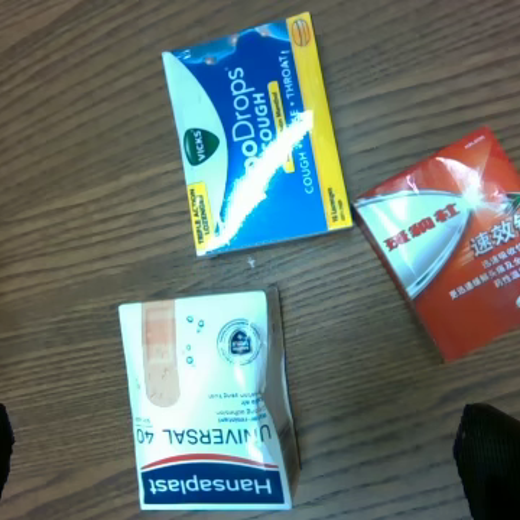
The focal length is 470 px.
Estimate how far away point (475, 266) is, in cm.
21.2
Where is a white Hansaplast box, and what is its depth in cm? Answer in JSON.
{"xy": [201, 397], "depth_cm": 22.7}
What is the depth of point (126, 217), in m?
0.284
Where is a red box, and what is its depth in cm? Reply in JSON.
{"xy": [475, 237], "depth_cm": 21.2}
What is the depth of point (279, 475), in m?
0.219
